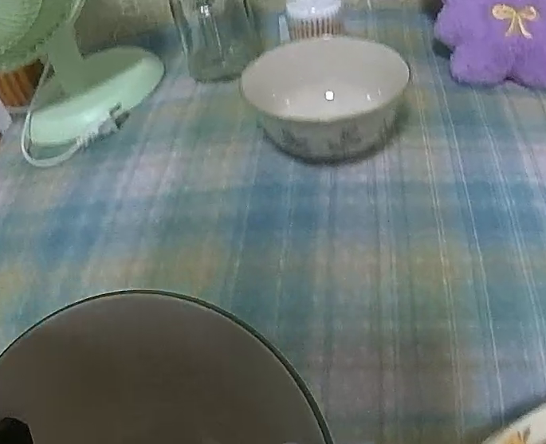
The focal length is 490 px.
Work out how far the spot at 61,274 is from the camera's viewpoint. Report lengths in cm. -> Approx. 36.1cm.
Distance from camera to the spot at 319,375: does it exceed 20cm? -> Yes.
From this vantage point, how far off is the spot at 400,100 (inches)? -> Approx. 13.0in.
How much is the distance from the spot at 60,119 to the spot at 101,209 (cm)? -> Approx. 15.8cm.
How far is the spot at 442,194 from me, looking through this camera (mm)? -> Approx. 347mm.
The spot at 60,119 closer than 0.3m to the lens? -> No.
